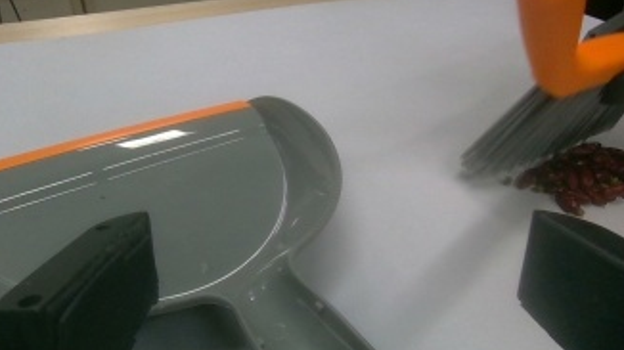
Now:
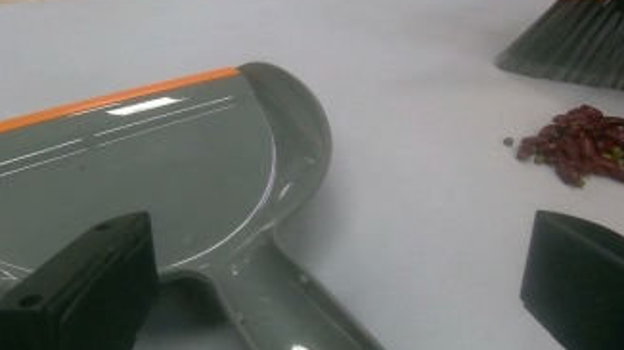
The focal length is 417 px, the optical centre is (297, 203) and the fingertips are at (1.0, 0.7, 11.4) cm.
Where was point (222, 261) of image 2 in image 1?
[239, 287]
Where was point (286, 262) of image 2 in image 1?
[301, 290]
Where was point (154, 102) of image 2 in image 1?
[164, 135]
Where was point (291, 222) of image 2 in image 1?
[303, 251]
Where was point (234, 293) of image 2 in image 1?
[252, 318]
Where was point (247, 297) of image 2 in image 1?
[265, 322]
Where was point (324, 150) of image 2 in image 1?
[334, 182]
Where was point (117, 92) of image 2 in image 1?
[127, 127]
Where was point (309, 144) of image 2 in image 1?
[319, 177]
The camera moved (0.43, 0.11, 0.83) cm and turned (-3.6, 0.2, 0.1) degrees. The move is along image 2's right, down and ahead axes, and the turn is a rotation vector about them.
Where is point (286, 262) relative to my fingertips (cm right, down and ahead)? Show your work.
Same point in image 1: (301, 290)
Lens distortion: small
Corrected for the turn = (301, 290) rotated by (3.6, -0.2, -0.1) degrees = (300, 263)
Shift in x = 300 - 286 = 14 px
Pixels from centre = 300 - 297 = 3 px
Depth = (focal length · move right - pixels from centre · move ahead) / shift = (417 · 0.43 - 3 · 0.83) / 14 = (179.31 - 2.49) / 14 = 176.82 / 14 = 12.6 cm
Right of the camera = (x - centre x) · depth / focal length = (286 - 297) · 12.6 / 417 = -0.3 cm
Down from the camera = (y - centre y) · depth / focal length = (262 - 203) · 12.6 / 417 = 1.8 cm
From the fingertips = (right, down, depth) - fingertips = (-0.3, 1.8, 12.6) - (1.0, 0.7, 11.4) = (-1.3, 1.1, 1.2) cm
Between the fingers? maybe
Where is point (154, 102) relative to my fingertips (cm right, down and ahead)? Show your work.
Same point in image 1: (164, 135)
Lens distortion: small
Corrected for the turn = (164, 135) rotated by (3.6, -0.2, -0.1) degrees = (161, 108)
Shift in x = 161 - 154 = 7 px, too small to triangulate
Estimated depth ≈ 22.7 cm
Right of the camera = (x - centre x) · depth / focal length = (154 - 297) · 22.7 / 417 = -7.8 cm
Down from the camera = (y - centre y) · depth / focal length = (102 - 203) · 22.7 / 417 = -5.5 cm
From the fingertips = (right, down, depth) - fingertips = (-7.8, -5.5, 22.7) - (1.0, 0.7, 11.4) = (-8.8, -6.2, 11.3) cm
Between the fingers? no
